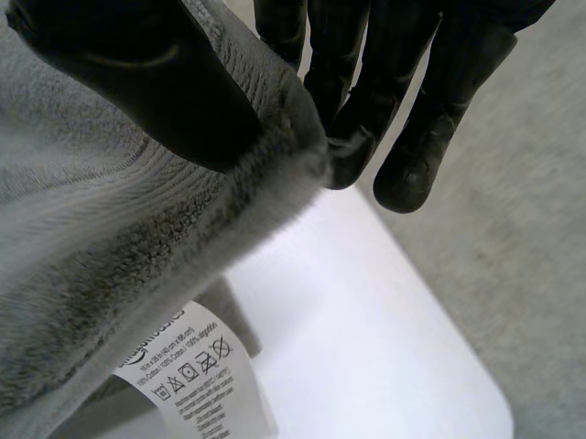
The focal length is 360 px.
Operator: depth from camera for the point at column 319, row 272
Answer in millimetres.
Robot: 491 mm
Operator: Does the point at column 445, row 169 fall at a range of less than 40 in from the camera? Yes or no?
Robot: Yes
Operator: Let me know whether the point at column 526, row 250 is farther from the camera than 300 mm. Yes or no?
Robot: Yes
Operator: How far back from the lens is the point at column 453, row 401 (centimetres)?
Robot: 51 cm
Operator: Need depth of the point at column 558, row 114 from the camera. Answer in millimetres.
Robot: 516 mm
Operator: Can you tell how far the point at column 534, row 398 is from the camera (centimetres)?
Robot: 58 cm
